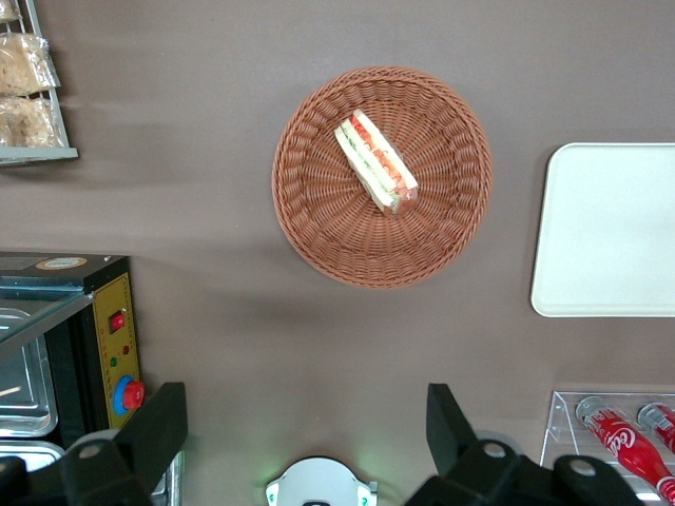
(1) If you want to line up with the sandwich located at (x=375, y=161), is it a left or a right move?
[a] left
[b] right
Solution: b
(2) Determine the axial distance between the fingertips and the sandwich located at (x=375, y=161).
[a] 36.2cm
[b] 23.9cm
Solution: a
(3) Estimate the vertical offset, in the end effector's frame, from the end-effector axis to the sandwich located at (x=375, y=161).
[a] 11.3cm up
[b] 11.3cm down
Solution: a
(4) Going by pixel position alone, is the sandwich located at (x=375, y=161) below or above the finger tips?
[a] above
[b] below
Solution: a
